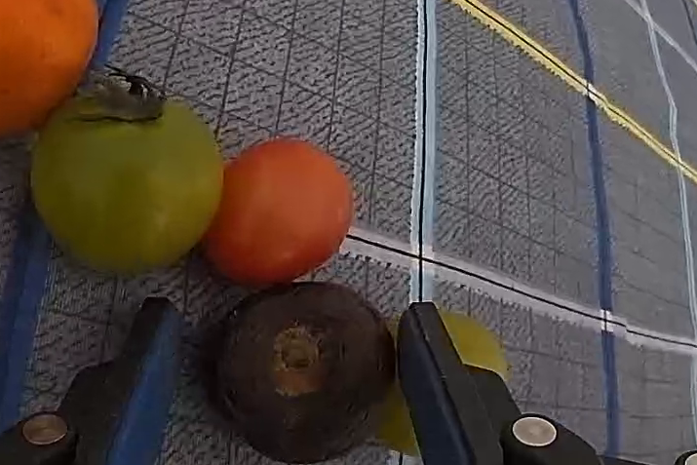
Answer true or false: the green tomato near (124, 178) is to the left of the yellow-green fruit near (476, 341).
True
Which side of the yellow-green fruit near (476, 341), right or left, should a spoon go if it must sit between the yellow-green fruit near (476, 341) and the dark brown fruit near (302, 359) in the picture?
Left
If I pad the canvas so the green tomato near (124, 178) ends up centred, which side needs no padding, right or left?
Right
